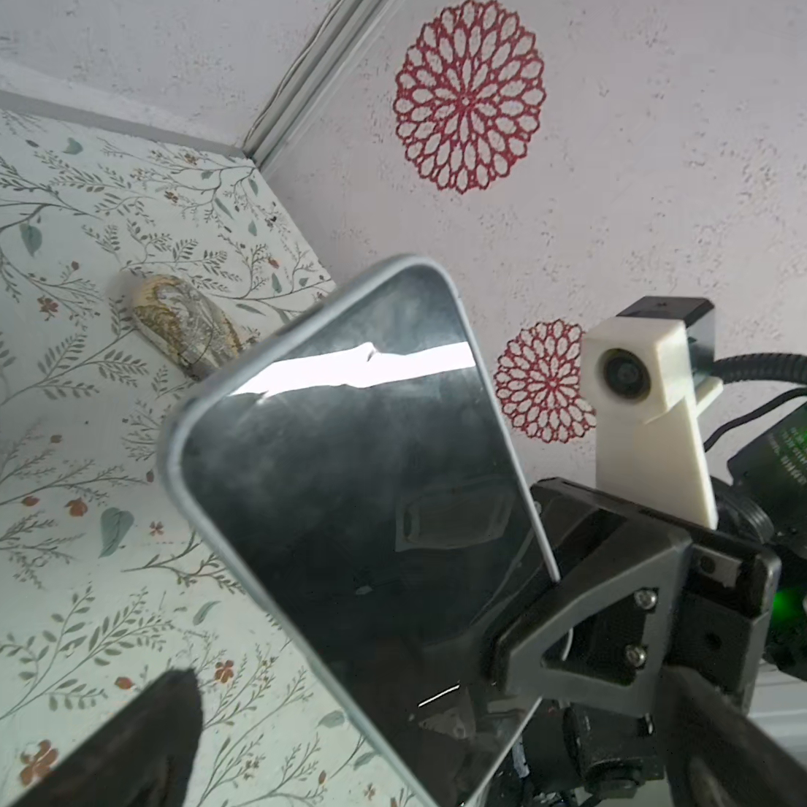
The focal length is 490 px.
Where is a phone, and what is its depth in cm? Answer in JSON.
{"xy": [345, 477], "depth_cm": 10.1}
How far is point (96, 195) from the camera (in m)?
0.443
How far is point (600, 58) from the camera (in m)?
0.580
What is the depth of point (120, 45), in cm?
49.9
